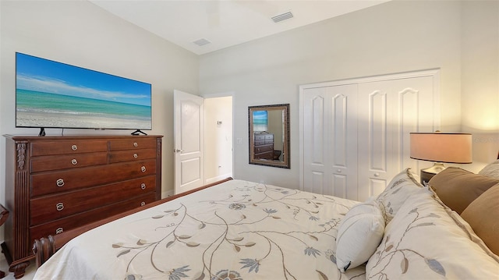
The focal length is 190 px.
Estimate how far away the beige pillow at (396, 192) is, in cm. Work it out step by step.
Edges: (409, 168), (386, 223)
Physical size ≈ 35.8 cm
Size in pixels = √((409 - 386)² + (223 - 168)²) = 60 px
Distance from the camera = focal length × physical size / size in pixels = 190 × 35.8 / 60 = 113.4 cm
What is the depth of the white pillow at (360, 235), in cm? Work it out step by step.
Edges: (378, 204), (337, 267)
Physical size ≈ 32.7 cm
Size in pixels = √((378 - 337)² + (267 - 204)²) = 75 px
Distance from the camera = focal length × physical size / size in pixels = 190 × 32.7 / 75 = 82.8 cm
